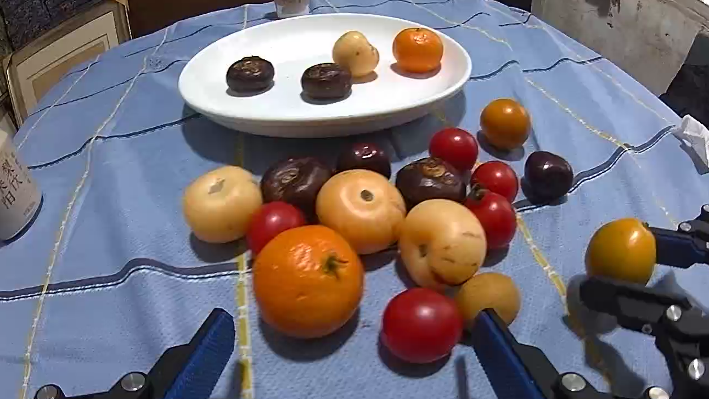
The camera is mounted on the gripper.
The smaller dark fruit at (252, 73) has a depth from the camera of 257 millimeters.
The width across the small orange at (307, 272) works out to 42 millimeters.
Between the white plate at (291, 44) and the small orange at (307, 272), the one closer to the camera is the small orange.
